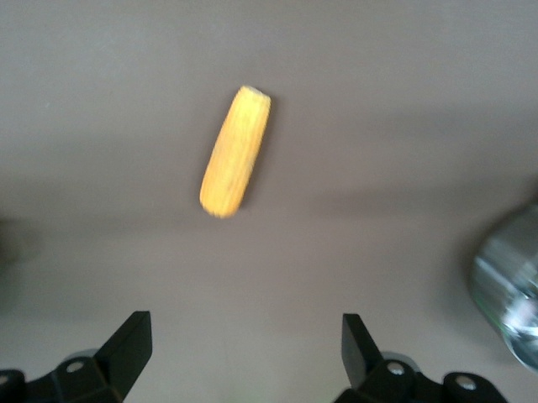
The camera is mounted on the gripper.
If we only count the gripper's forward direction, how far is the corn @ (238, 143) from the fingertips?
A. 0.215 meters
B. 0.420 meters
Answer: A.
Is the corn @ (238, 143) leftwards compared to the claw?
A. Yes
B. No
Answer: A.
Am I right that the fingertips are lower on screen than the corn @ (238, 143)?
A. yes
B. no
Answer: A.
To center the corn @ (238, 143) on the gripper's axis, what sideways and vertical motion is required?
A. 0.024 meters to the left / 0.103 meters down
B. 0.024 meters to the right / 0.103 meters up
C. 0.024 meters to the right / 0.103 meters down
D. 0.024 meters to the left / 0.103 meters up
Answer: D.
